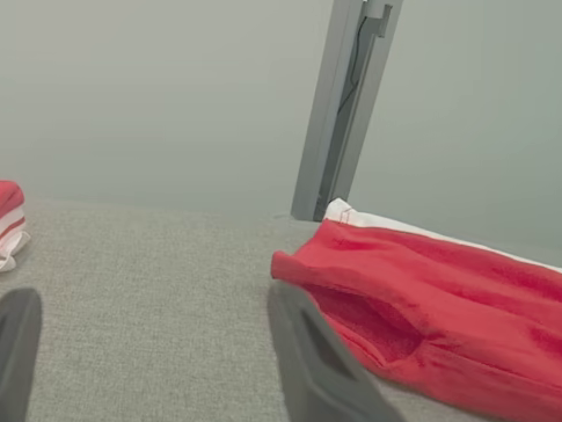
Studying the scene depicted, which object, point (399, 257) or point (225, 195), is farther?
point (225, 195)

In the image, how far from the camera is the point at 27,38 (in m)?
0.631

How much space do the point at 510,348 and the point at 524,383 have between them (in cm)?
1.6

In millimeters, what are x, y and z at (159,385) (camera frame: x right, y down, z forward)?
(-54, 79, 249)

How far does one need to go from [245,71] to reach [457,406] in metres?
0.487

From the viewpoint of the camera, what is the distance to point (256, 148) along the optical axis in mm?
716

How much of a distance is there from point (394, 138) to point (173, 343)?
1.691 feet

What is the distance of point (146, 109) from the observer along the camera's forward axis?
2.229ft

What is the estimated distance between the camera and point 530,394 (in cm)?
25.7

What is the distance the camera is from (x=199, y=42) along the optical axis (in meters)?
0.656

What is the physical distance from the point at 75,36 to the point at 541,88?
0.532m

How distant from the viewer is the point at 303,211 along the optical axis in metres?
0.758

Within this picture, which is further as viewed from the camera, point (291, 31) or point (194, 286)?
point (291, 31)

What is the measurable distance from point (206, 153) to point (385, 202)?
0.236 metres

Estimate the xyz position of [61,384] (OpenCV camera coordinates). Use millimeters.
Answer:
(-97, 77, 237)

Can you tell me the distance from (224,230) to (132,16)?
0.338 meters

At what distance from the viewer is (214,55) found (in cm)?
66.4

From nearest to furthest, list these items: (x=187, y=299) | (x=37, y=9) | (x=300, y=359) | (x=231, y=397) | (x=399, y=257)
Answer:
(x=300, y=359)
(x=231, y=397)
(x=187, y=299)
(x=399, y=257)
(x=37, y=9)

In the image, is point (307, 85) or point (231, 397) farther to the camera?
point (307, 85)

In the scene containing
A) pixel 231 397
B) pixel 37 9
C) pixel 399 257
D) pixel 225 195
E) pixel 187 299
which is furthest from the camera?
pixel 225 195

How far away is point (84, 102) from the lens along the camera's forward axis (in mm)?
667

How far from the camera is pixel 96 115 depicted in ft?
2.219

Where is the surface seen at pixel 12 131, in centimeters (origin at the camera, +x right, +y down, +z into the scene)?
(-33.1, -10.1, 67.2)
